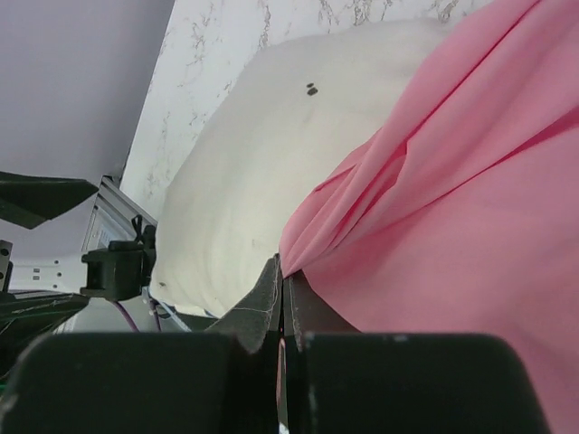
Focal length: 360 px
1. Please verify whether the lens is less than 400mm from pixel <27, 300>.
yes
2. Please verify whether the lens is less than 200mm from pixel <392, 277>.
yes
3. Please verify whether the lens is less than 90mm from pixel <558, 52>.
no
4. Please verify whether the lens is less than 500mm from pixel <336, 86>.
yes
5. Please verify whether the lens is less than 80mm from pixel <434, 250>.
no
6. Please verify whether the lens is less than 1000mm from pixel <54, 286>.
yes
